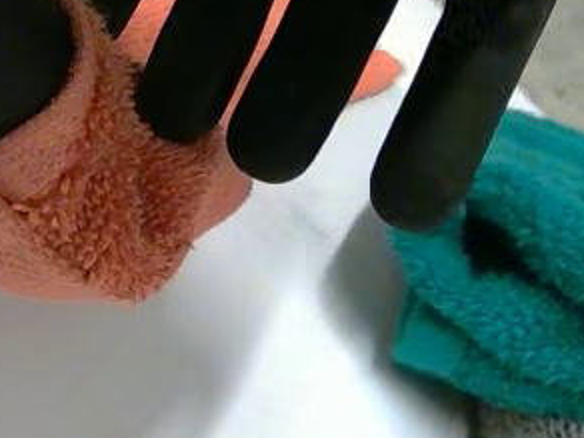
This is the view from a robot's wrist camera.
Q1. Looking at this photo, what's the depth of the point at (9, 329)?
A1. 0.165 meters

Q2. which is deeper the point at (191, 263) or the point at (371, 239)
A2. the point at (371, 239)

Q3. From where this photo was taken, how far away is the point at (211, 281)?
A3. 0.223 meters

Q4. How far from the camera would you say the point at (335, 223) is?
A4. 0.290 meters

Q5. Please compute the straight-line distance between the point at (319, 175) and the point at (359, 5).
A5. 0.177 meters

Q6. Which is nearer to us in this shot, the point at (319, 175) or the point at (359, 5)?
A6. the point at (359, 5)

